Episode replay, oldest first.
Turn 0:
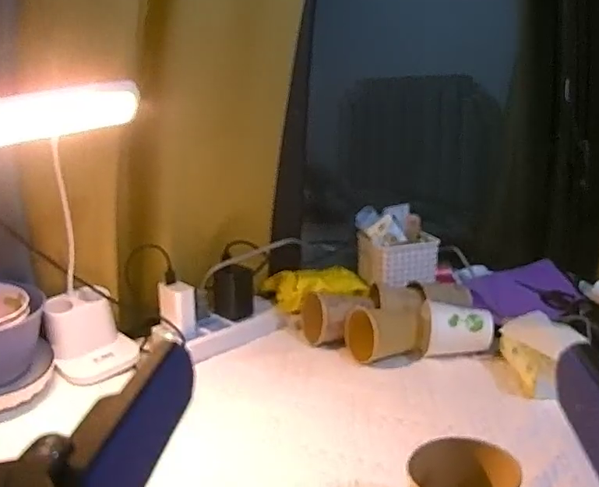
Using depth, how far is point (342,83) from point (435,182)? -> About 33.6 centimeters
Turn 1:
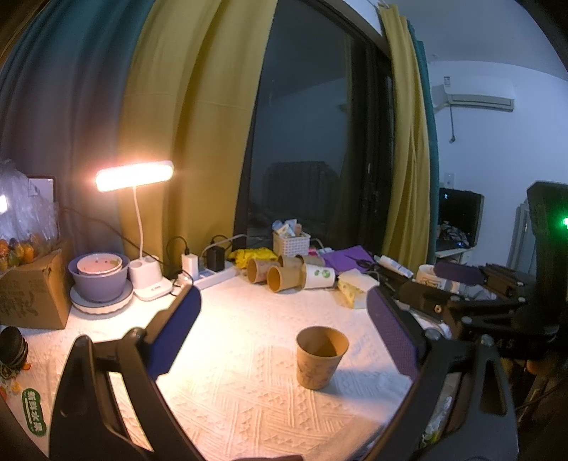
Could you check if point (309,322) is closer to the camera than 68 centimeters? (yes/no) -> Yes
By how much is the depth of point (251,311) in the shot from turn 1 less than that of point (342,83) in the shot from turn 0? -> 29.7 centimeters
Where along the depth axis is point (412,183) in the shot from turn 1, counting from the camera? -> About 106.2 centimeters
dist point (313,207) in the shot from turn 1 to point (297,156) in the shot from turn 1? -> About 27.0 centimeters
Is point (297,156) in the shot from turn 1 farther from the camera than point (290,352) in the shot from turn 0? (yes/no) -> Yes
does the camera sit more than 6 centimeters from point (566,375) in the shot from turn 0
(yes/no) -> Yes
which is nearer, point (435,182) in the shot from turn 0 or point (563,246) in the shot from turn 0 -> Point (435,182) in the shot from turn 0
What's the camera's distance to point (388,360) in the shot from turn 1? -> About 30.6 centimeters
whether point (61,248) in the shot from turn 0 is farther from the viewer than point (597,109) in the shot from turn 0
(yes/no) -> No
